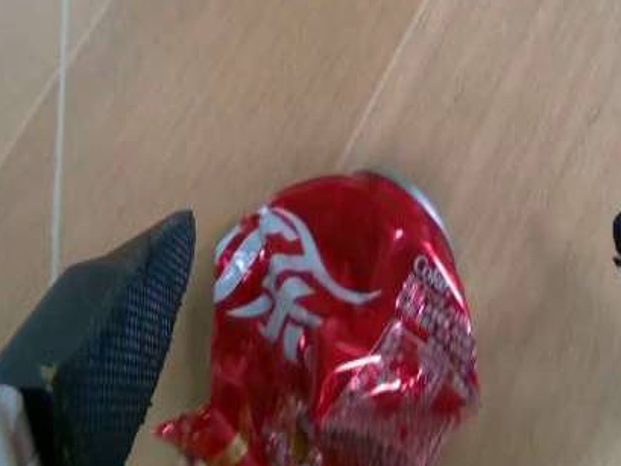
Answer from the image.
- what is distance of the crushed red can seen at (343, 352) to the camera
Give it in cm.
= 13.6
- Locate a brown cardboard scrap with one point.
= Not in view
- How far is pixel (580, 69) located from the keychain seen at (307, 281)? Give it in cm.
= Not visible
